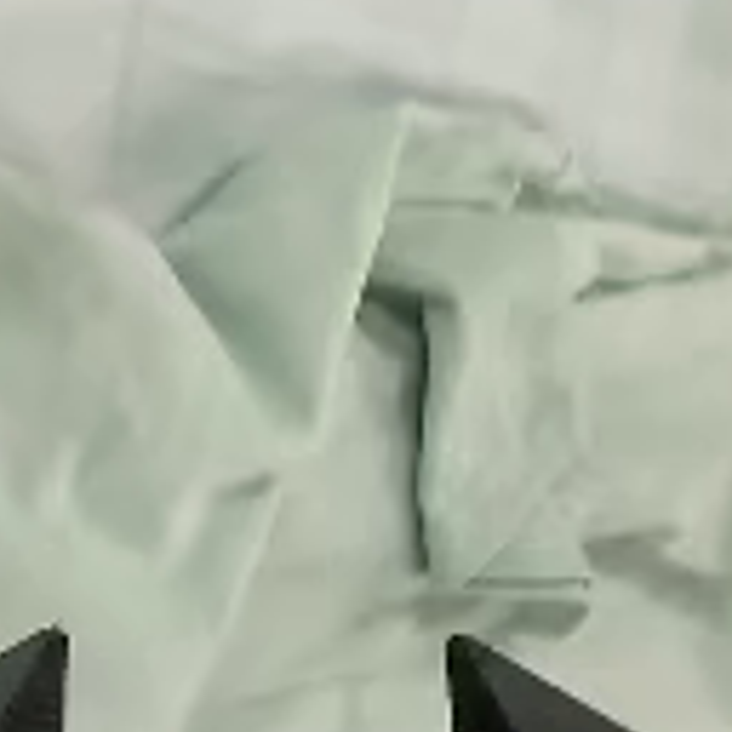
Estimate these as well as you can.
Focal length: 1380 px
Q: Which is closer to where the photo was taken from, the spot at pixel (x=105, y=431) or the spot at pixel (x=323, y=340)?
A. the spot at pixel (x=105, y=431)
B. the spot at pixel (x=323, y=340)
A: A
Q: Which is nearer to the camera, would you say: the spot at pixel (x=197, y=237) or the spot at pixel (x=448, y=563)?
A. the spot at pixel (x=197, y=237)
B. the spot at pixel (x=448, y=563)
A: A
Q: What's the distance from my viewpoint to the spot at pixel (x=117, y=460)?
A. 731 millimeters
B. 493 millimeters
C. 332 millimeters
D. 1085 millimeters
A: C
